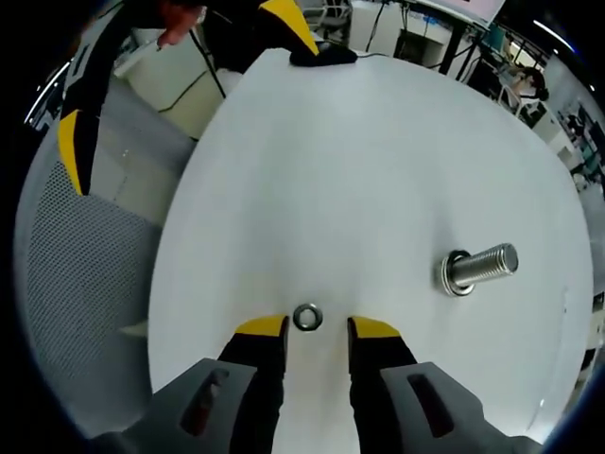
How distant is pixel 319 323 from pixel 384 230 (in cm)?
8.2

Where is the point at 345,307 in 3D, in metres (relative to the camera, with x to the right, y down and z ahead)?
(0.024, 0.051, 0.126)

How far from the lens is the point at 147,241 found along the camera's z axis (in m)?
0.147

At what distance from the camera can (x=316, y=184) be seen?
158 millimetres

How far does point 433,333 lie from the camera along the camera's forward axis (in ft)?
0.380

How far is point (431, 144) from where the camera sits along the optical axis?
17.6 cm

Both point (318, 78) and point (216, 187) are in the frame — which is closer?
point (216, 187)

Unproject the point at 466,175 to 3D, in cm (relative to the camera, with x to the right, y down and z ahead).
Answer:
(17.1, -6.1, 16.4)

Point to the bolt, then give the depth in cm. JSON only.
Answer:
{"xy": [477, 266], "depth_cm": 8.8}

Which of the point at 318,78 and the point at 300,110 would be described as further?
the point at 318,78

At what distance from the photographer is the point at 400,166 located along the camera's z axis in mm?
164

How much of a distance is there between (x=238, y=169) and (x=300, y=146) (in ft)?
0.196

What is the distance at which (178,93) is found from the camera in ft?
4.724

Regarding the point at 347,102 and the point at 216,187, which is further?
the point at 347,102

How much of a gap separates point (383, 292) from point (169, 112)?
2.285 metres

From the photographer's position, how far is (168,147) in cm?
16.1

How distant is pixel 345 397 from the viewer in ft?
0.338

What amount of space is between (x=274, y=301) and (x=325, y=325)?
0.038 meters

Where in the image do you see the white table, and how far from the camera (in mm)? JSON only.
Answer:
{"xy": [378, 161], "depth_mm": 166}
